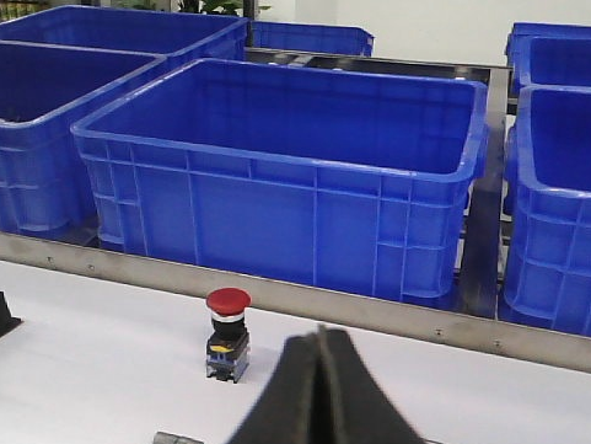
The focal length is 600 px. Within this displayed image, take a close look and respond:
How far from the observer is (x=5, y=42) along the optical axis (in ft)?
3.270

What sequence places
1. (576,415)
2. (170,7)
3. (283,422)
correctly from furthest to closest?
1. (170,7)
2. (576,415)
3. (283,422)

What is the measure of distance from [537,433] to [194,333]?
326 millimetres

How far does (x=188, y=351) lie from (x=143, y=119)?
31.7cm

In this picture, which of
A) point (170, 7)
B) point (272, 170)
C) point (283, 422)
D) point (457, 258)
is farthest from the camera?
point (170, 7)

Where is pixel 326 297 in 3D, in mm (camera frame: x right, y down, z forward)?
(32, 77, 620)

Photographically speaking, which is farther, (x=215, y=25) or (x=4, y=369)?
(x=215, y=25)

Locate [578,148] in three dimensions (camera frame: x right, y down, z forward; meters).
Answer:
(0.342, -0.089, 0.720)

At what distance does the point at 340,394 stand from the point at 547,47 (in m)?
0.937

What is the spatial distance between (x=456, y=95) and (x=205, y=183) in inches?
14.01

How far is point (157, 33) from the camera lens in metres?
1.190

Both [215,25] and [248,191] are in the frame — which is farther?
[215,25]

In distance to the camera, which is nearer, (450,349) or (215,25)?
(450,349)

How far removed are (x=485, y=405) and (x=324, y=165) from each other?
25.1cm

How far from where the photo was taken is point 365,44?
1.762 metres

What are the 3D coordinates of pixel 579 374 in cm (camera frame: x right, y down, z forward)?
(25.9, 13.9, 54.6)

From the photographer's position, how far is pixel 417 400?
514mm

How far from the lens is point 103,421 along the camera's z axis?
49.3 centimetres

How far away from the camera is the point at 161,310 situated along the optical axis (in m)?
0.653

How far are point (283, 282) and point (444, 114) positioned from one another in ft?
1.074

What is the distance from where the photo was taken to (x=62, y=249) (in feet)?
2.368

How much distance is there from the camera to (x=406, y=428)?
0.079 metres

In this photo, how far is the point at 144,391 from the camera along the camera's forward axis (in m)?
0.528
